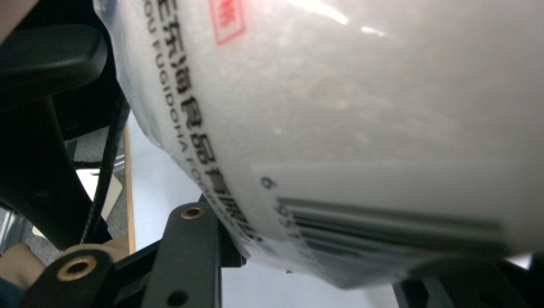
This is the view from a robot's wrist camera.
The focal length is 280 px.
> I want to know how far the spot at (66, 240) is from the camera. Use a full sentence.
In camera coordinates, the spot at (66, 240) has a depth of 12.4 inches.
> What's the camera's distance to the spot at (298, 280)? Use a full sentence.
The spot at (298, 280) is at a depth of 6.0 inches.
> Quick sanity check: the spot at (64, 179) more than 20 inches out from the camera?
no
> Which is nearer to us in this shot, the spot at (149, 225) or the spot at (331, 295)? Use a full sentence.
Depth-wise, of the spot at (149, 225) and the spot at (331, 295), the nearer is the spot at (331, 295).
> How far does the spot at (181, 186) lie from the point of view of this shot? Use a full sentence.
The estimated depth of the spot at (181, 186) from the camera is 8.4 inches.
> How far away does the spot at (41, 144) sit from the point where this was shot? Use a full sentence.
The spot at (41, 144) has a depth from the camera of 9.6 inches.
